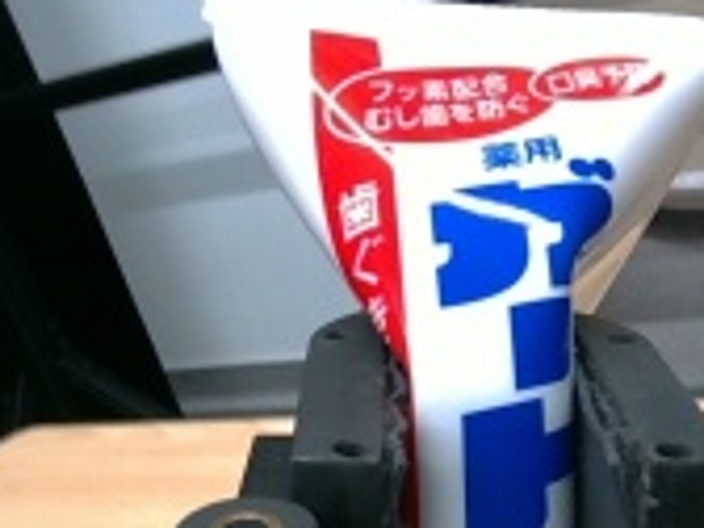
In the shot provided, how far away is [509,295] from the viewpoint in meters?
0.087

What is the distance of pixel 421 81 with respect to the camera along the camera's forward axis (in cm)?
9.5

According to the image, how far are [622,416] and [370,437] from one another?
0.023 meters

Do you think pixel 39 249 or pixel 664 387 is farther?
pixel 39 249

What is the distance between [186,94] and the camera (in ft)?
4.759

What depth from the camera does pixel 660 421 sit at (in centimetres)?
7.8

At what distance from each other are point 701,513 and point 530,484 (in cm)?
1.8

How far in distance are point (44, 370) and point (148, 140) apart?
0.404 metres

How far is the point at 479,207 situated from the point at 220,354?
161.0 centimetres

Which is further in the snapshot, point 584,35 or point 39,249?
point 39,249

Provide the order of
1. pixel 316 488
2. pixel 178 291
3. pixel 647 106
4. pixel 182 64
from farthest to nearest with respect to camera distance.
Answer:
pixel 178 291, pixel 182 64, pixel 647 106, pixel 316 488

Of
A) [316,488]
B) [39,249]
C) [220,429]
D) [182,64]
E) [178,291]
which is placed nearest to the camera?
[316,488]

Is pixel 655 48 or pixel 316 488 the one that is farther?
pixel 655 48

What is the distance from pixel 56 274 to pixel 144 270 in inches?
8.57

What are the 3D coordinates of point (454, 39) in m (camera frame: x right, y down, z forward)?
(0.011, -0.023, 0.097)

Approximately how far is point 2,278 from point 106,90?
0.337 metres

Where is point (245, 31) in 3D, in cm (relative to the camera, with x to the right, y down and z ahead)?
(-1.2, -2.6, 10.5)

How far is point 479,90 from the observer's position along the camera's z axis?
94mm

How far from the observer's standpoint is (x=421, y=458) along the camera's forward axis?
0.281 ft

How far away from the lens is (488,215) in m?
0.089

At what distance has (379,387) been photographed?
86 mm

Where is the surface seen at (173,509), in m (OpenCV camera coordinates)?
(-0.087, 0.121, 0.444)

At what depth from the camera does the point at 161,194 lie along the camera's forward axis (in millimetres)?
1551
